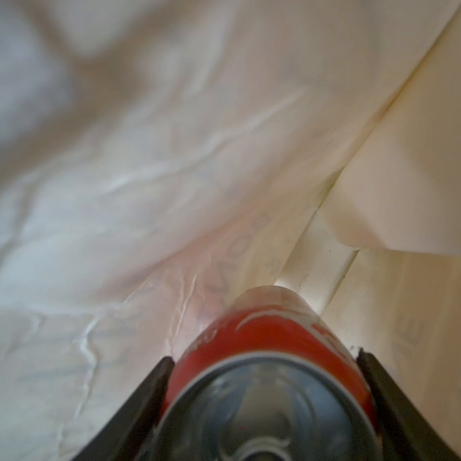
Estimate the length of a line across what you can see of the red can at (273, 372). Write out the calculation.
Physical size: about 5.0 cm
Opposite edges: (171, 374), (360, 372)
Apparent size = sqrt((360 - 171)^2 + (374 - 372)^2) = 189 px
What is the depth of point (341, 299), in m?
0.264
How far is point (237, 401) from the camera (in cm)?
6.3
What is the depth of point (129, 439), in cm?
6.5
